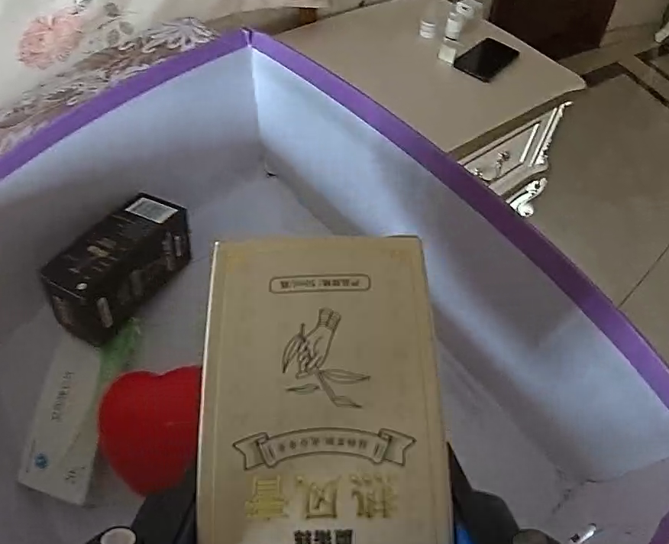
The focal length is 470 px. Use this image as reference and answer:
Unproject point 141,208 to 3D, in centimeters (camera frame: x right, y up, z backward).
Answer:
(-10.8, 3.8, -24.9)

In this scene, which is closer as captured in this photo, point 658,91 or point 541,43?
point 541,43

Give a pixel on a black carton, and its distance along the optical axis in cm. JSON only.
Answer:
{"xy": [117, 267], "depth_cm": 21.6}

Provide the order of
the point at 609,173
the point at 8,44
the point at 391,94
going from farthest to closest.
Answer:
the point at 609,173 > the point at 391,94 > the point at 8,44

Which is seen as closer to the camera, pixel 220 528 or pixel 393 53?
pixel 220 528

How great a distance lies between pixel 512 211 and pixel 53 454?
240 millimetres

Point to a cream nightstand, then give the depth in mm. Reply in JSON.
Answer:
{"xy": [395, 50], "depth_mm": 840}

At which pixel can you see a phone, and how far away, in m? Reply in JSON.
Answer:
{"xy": [486, 59], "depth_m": 0.820}

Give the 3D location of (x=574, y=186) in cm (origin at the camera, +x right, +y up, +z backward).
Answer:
(73.1, 28.2, -129.9)

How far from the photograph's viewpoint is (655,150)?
57.54 inches

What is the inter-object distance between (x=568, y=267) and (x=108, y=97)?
219mm

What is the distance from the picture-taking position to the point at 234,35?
23.0cm

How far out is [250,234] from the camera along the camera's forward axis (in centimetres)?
29.3

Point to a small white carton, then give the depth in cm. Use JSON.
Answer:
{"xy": [63, 432], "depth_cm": 20.3}

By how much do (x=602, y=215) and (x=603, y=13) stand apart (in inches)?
48.15

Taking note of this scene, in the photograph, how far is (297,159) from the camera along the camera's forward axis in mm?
279

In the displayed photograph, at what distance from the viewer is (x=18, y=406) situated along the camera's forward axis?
227mm

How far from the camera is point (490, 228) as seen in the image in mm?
175

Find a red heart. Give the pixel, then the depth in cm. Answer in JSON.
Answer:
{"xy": [151, 428], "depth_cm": 18.2}

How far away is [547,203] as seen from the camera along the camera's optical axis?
49.14 inches

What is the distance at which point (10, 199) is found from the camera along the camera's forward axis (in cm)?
19.9

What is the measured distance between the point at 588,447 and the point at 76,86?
1.707ft
